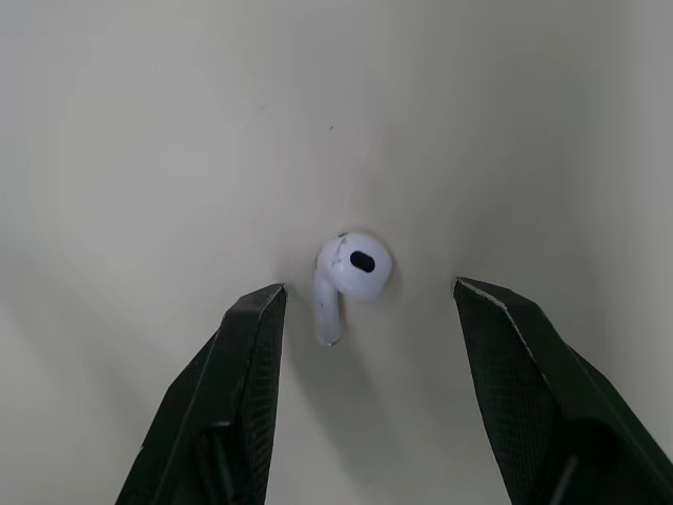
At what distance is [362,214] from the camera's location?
9.4 cm

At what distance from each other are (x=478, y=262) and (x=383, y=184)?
29 mm

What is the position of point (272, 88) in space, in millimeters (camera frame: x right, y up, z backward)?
(-14, 36, -88)

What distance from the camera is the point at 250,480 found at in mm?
68

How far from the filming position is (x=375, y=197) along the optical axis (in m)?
0.093

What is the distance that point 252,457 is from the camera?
6.8cm

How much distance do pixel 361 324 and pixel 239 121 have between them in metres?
0.056

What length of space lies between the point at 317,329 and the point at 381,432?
0.116 feet

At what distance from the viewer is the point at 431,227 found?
9.4cm

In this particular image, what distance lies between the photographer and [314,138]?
9.1 cm

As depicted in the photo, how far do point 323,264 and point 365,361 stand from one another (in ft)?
0.094

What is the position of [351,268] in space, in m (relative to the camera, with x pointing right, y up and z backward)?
(0.004, -0.003, -0.095)

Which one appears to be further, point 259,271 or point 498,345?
point 259,271

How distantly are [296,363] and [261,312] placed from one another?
3.0 centimetres

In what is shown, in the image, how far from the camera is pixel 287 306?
4.01 inches

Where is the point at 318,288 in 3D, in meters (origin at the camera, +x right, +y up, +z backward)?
(-0.004, -0.008, -0.099)

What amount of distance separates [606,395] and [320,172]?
67mm

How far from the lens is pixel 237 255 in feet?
0.325

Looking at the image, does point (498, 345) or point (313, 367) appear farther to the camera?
point (313, 367)

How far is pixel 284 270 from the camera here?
0.099 meters
